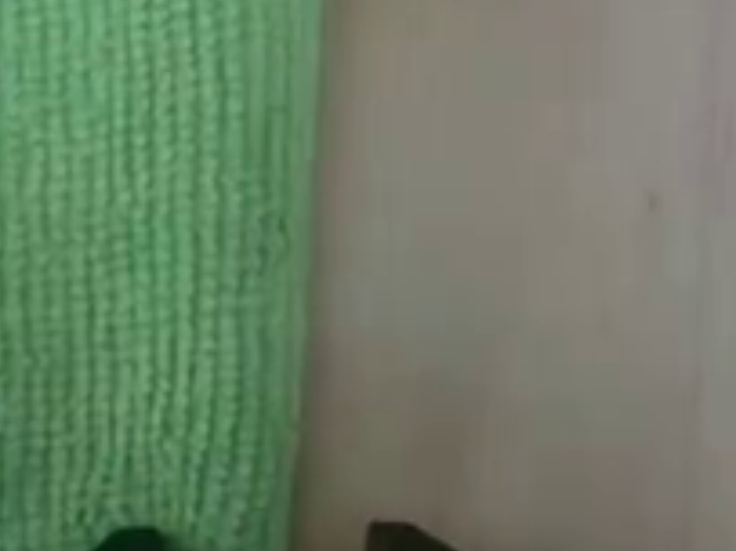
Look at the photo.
| point (135, 353) depth (from camera) | 108 mm. |
| camera depth of point (324, 154) | 121 mm. |
| point (161, 364) camera distance | 108 mm. |
